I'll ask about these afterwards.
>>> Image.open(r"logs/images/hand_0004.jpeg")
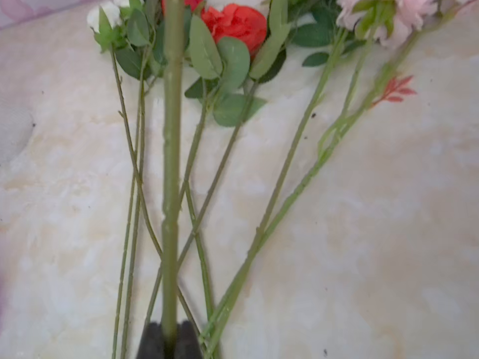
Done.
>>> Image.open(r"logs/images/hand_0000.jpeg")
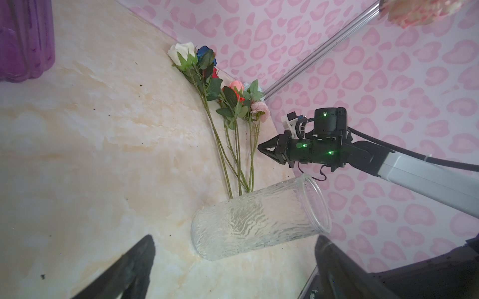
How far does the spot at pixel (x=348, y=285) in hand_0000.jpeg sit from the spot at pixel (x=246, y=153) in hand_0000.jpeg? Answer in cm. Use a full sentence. The Euclidean distance from the spot at pixel (x=246, y=153) in hand_0000.jpeg to the spot at pixel (x=348, y=285) in hand_0000.jpeg measures 45.7 centimeters.
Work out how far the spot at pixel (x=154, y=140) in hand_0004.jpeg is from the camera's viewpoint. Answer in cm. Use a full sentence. The distance between the lens and the spot at pixel (x=154, y=140) in hand_0004.jpeg is 34.9 centimeters.
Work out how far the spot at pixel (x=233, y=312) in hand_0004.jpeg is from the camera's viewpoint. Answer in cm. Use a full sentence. From where the picture was taken, the spot at pixel (x=233, y=312) in hand_0004.jpeg is about 27.2 centimeters away.
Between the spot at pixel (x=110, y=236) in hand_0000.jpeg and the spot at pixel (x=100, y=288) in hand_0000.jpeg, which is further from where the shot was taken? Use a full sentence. Looking at the spot at pixel (x=100, y=288) in hand_0000.jpeg and the spot at pixel (x=110, y=236) in hand_0000.jpeg, the one further back is the spot at pixel (x=110, y=236) in hand_0000.jpeg.
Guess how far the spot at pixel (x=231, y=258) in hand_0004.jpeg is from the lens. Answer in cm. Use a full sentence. The spot at pixel (x=231, y=258) in hand_0004.jpeg sits 28.8 centimeters from the camera.
